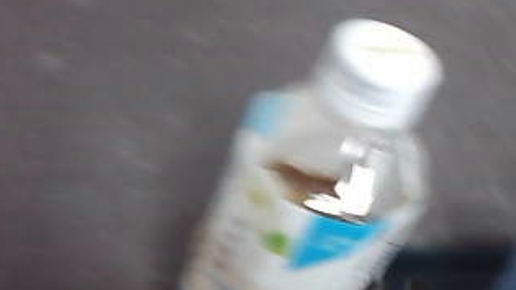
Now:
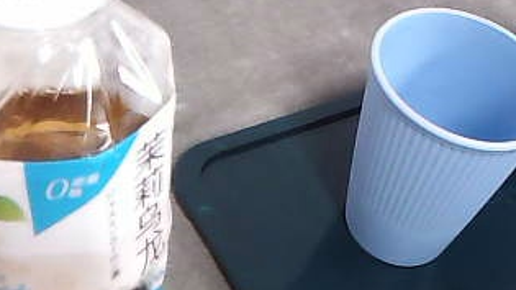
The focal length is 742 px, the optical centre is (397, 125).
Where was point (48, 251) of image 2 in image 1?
[283, 287]
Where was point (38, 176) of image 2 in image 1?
[315, 226]
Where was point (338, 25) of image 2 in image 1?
[492, 187]
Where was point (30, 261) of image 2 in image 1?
[269, 287]
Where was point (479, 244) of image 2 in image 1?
out of view
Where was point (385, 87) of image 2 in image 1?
out of view
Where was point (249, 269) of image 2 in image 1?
out of view
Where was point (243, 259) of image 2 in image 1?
out of view
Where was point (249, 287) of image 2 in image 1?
out of view
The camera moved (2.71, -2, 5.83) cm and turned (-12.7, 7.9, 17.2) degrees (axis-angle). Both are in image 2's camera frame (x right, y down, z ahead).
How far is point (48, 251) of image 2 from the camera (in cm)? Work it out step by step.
In image 1: (283, 287)
Lens distortion: small
Corrected for the turn = (283, 287) rotated by (12.7, -7.9, -17.2) degrees = (211, 166)
Shift in x = 211 - 48 = 163 px
Pixels from centre = 211 - 397 = -186 px
Depth = (focal length × move right - pixels from centre × move ahead) / shift = (742 × 2.71 - (-186) × 5.83) / 163 = (2010.82 - (-1084.38)) / 163 = 3095.2 / 163 = 19.0 cm
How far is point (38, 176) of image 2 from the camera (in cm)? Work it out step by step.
In image 1: (315, 226)
Lens distortion: small
Corrected for the turn = (315, 226) rotated by (12.7, -7.9, -17.2) degrees = (221, 99)
Shift in x = 221 - 38 = 183 px
Pixels from centre = 221 - 397 = -176 px
Depth = (focal length × move right - pixels from centre × move ahead) / shift = (742 × 2.71 - (-176) × 5.83) / 183 = (2010.82 - (-1026.08)) / 183 = 3036.9 / 183 = 16.6 cm
